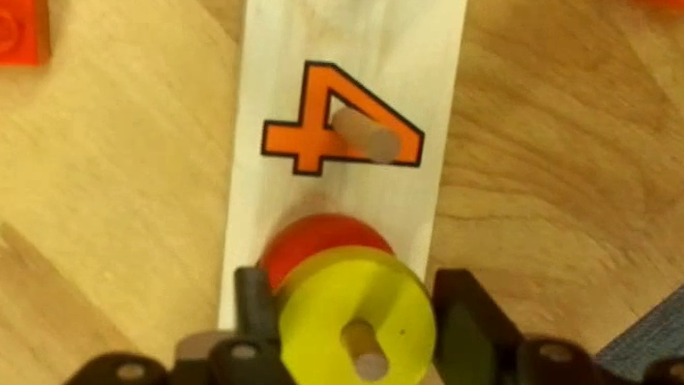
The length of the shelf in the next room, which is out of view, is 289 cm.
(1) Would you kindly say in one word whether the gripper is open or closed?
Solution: Open
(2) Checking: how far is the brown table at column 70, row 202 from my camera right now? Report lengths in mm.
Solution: Looks like 193 mm.
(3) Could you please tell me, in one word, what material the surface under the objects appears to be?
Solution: Wood
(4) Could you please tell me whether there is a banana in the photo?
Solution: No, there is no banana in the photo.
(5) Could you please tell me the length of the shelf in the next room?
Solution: The shelf in the next room is 289 cm long.
